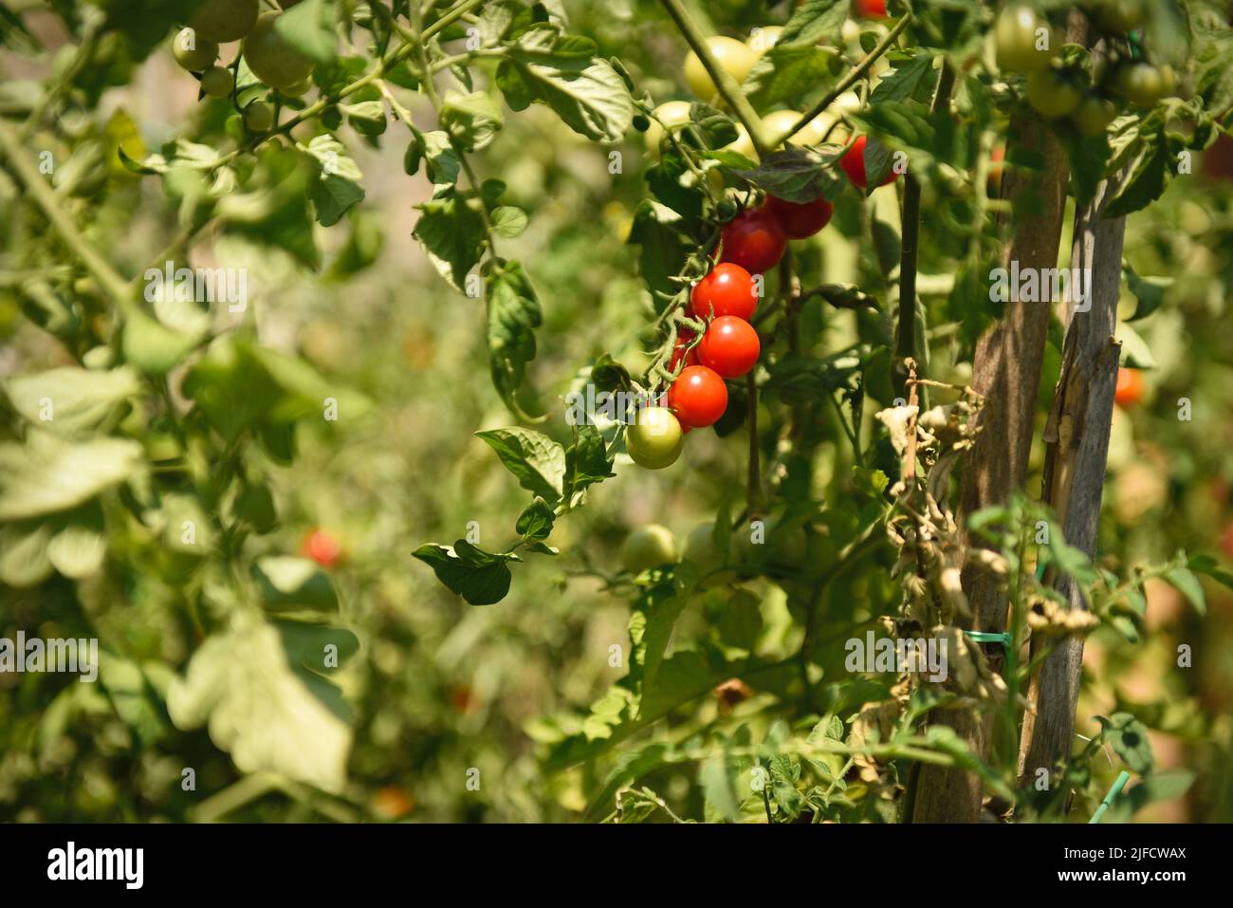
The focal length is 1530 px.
What size is the unripe green tomato near (274,56) along its longest edge, in cm? Leave out the unit.
2.8
how far is the unripe green tomato near (274,56) from the green leaf near (263,706) in real life
Use cm. Leave out the unit.
26.4
